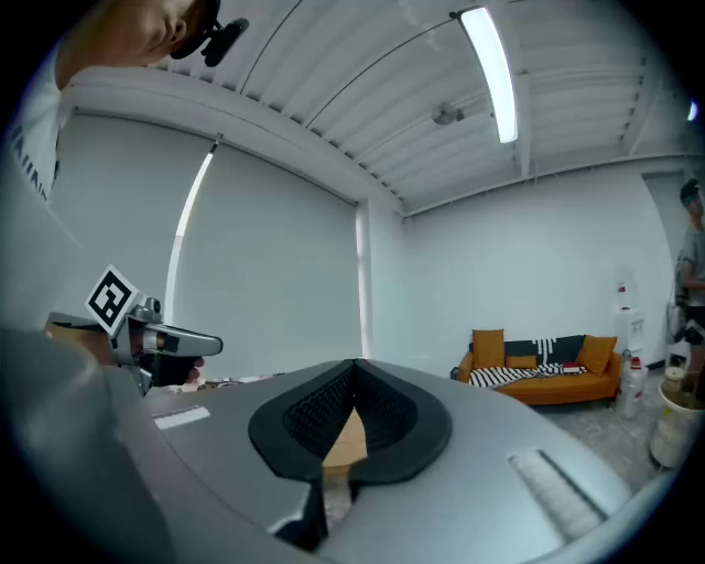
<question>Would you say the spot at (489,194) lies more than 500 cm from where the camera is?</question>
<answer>No.</answer>
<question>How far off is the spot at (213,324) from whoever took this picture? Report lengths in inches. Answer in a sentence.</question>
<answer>The range from the camera to the spot at (213,324) is 36.4 in.</answer>
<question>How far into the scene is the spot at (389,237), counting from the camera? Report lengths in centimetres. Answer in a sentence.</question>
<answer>The range from the camera to the spot at (389,237) is 231.7 cm.</answer>
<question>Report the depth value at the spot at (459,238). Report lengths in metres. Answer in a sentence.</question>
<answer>Seen from the camera, the spot at (459,238) lies at a depth of 2.172 m.</answer>
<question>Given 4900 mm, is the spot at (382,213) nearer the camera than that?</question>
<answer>Yes.</answer>
